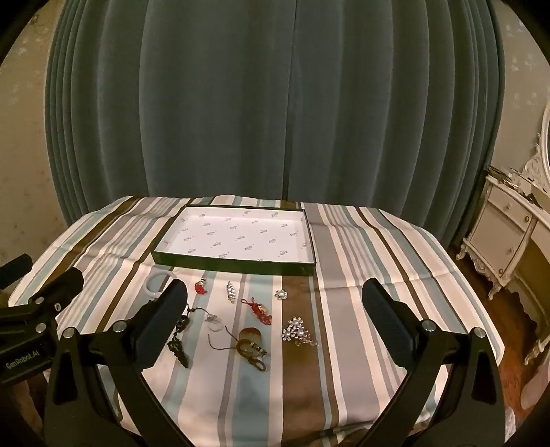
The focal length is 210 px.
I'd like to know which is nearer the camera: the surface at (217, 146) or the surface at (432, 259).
the surface at (432, 259)

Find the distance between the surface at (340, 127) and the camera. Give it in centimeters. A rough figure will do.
81 cm

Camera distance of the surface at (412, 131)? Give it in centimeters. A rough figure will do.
77 cm

